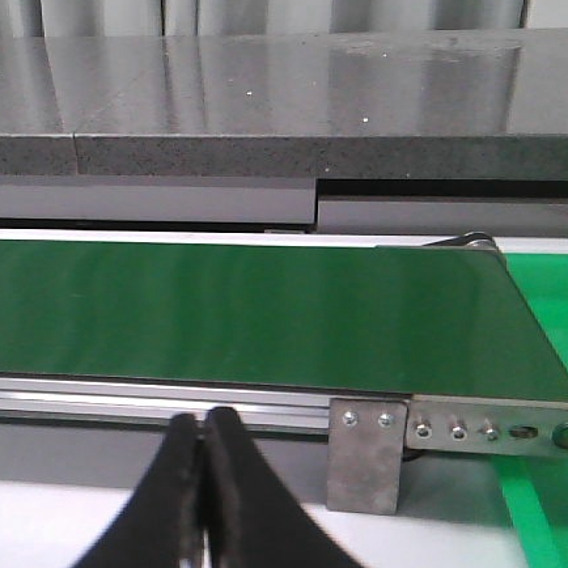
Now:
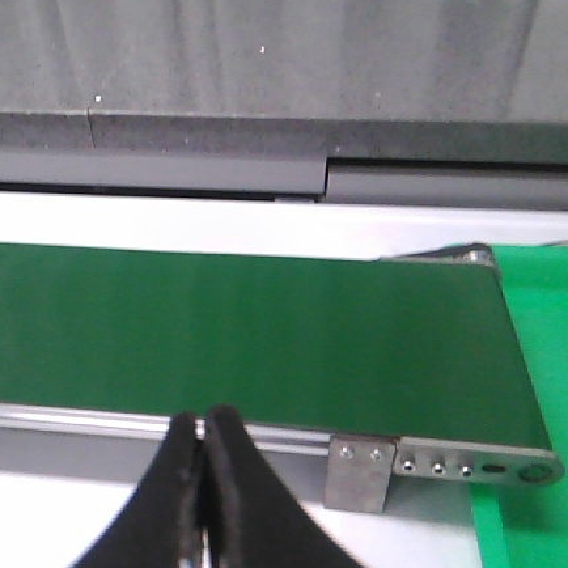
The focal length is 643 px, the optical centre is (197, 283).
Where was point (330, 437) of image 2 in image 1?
[330, 400]
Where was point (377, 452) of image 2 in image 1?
[385, 416]
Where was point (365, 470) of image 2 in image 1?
[373, 445]
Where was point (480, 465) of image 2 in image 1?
[507, 428]
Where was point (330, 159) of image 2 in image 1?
[320, 182]
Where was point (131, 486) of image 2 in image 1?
[100, 486]
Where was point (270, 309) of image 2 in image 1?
[259, 289]
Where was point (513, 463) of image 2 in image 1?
[545, 422]
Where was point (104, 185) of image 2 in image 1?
[88, 216]
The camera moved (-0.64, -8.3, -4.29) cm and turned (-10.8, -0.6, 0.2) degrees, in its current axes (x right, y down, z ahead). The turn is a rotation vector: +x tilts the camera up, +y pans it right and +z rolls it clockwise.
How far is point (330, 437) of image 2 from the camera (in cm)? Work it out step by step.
Match in image 1: (330, 400)
Lens distortion: small
With the camera's turn undone = (330, 400) rotated by (10.8, 0.6, -0.2) degrees = (335, 277)
Parallax in y = 277 - 437 = -160 px
Pixels from centre = 277 - 283 = -6 px
Depth = (focal length · move down - pixels from centre · move ahead) / parallax = (643 · (-8.3) - (-6) · (-4.29)) / (-160) = (-5336.9 - 25.74) / (-160) = -5362.64 / (-160) = 33.5 cm
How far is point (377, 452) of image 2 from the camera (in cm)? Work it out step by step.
Match in image 1: (385, 416)
Lens distortion: small
With the camera's turn undone = (385, 416) rotated by (10.8, 0.6, -0.2) degrees = (389, 293)
Parallax in y = 293 - 452 = -159 px
Pixels from centre = 293 - 283 = 10 px
Depth = (focal length · move down - pixels from centre · move ahead) / parallax = (643 · (-8.3) - 10 · (-4.29)) / (-159) = (-5336.9 - (-42.9)) / (-159) = -5294 / (-159) = 33.3 cm
